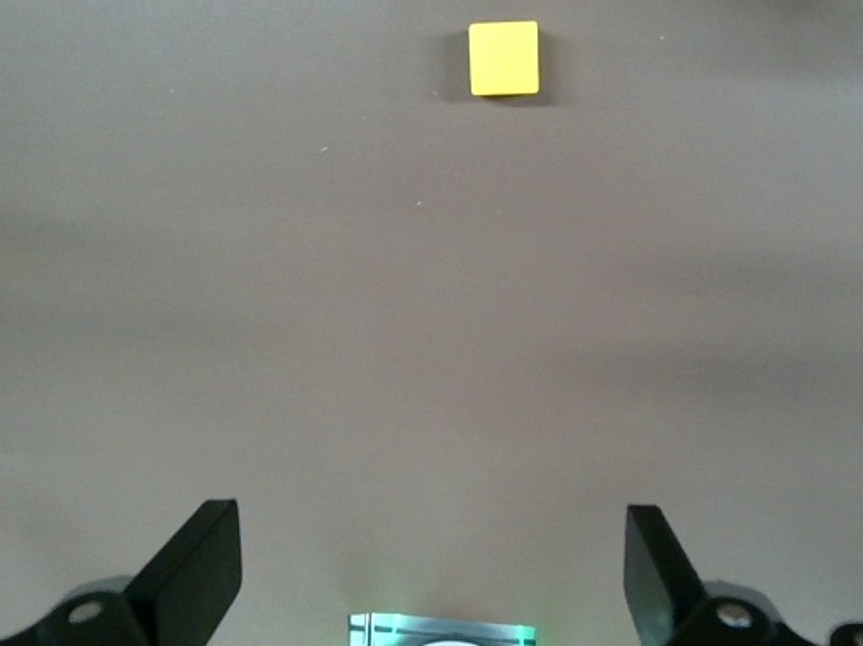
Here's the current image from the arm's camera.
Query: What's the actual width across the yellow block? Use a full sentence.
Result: Edge to edge, the yellow block spans 4.9 cm.
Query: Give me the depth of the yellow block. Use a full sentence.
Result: The camera sees the yellow block at a depth of 46.9 cm.
